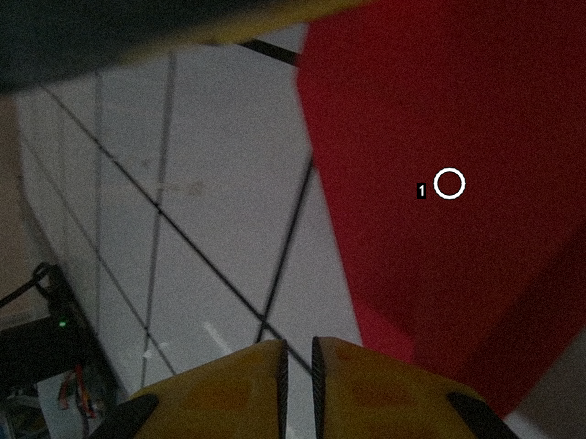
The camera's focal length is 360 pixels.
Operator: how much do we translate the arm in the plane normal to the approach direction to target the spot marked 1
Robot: right: 0.036 meters; up: 0.042 meters
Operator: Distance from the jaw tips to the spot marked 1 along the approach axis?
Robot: 0.015 meters
